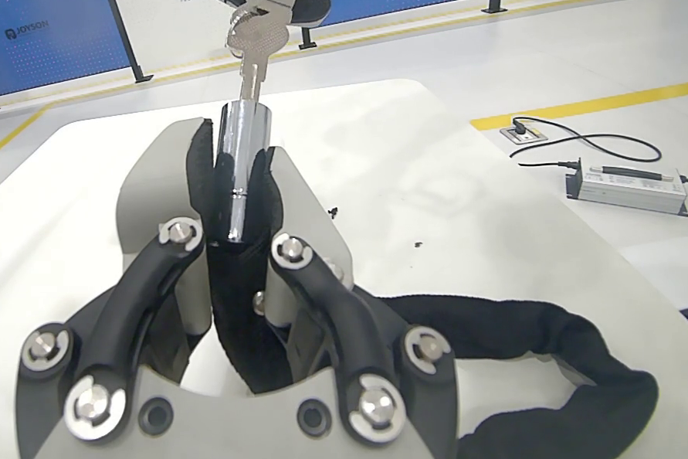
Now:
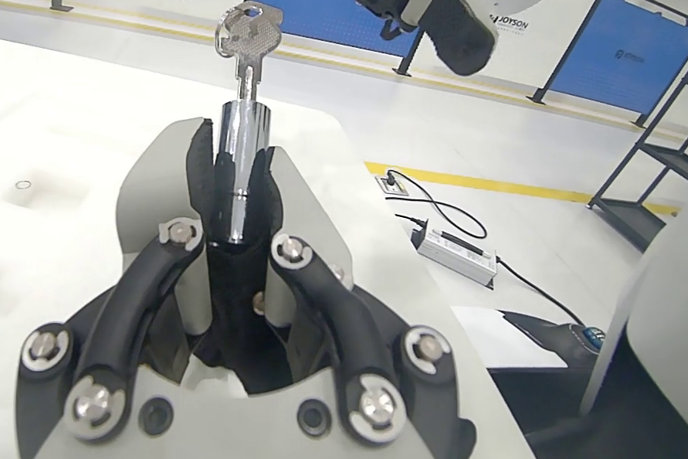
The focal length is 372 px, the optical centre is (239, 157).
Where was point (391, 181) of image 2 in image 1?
[520, 129]
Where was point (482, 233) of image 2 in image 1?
[654, 155]
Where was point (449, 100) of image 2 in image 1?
[561, 19]
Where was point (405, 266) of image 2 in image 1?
[531, 207]
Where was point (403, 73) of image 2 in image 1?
[496, 10]
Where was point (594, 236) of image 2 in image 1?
out of view
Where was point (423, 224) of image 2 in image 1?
[576, 165]
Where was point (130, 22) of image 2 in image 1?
[204, 68]
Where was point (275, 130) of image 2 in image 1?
[350, 113]
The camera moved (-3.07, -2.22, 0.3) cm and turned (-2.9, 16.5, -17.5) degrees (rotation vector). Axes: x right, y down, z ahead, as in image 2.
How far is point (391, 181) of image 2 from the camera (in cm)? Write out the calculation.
In image 1: (520, 129)
Lens distortion: too large to triangulate
Depth by eye ≈ 171.6 cm
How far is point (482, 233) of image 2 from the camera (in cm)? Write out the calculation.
In image 1: (654, 155)
Lens distortion: too large to triangulate
Depth by eye ≈ 152.1 cm
